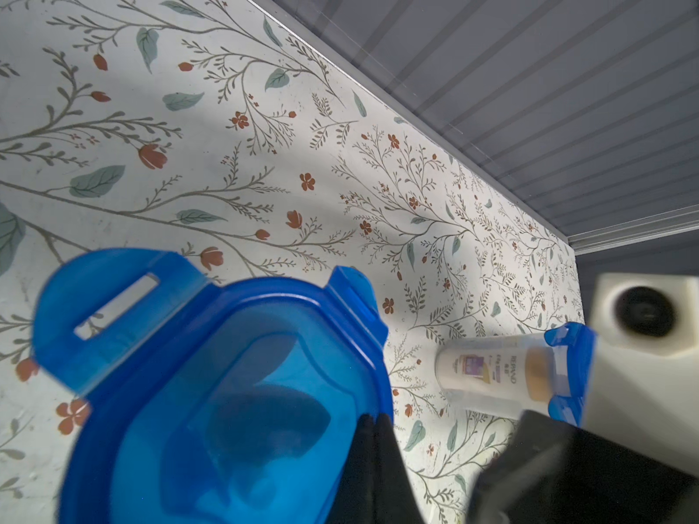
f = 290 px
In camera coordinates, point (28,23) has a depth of 0.188 metres.
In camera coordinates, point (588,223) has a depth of 0.657 metres.
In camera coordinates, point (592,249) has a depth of 0.694 metres.
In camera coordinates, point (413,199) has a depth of 0.362 metres.
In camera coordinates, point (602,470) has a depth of 0.108 metres.
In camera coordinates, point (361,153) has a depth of 0.326 metres.
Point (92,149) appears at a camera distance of 0.193 metres.
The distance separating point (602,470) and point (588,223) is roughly 0.740 metres.
